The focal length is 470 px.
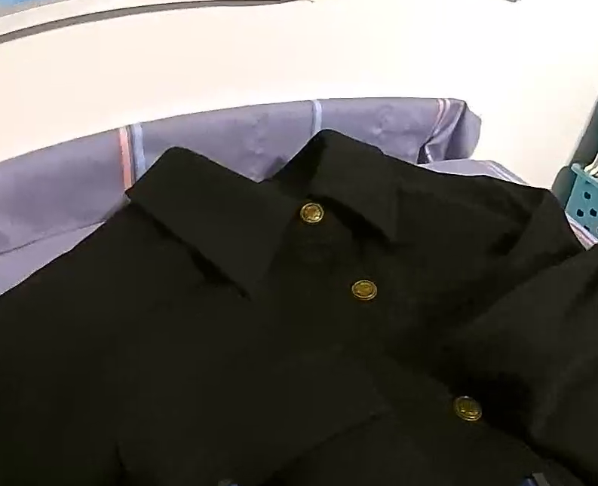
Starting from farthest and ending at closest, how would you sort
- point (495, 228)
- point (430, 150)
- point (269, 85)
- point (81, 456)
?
1. point (430, 150)
2. point (269, 85)
3. point (495, 228)
4. point (81, 456)

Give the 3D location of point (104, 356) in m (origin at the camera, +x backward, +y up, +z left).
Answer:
(-0.195, -0.046, 0.090)

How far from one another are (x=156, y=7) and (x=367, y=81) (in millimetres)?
220

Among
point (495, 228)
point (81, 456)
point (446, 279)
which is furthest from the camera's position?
point (495, 228)

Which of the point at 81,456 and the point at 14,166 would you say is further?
the point at 14,166

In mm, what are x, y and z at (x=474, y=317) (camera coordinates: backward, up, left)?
(-229, -37, -92)

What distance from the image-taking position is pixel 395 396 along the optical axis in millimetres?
196

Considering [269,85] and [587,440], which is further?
[269,85]

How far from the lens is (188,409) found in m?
0.178

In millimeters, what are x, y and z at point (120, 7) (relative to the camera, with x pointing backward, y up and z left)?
(-279, 171, 128)

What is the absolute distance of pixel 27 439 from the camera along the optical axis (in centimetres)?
15.9

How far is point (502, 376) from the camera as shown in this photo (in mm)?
198

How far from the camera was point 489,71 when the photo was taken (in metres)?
0.510

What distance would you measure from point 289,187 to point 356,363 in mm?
131

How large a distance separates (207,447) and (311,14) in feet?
1.115

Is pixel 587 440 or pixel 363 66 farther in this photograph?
pixel 363 66

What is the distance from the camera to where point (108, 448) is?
159 millimetres

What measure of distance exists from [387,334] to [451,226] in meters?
0.113

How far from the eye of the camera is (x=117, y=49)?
299mm

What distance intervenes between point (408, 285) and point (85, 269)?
183mm

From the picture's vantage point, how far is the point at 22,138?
0.293m

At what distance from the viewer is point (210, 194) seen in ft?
0.889

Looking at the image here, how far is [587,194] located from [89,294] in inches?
32.29
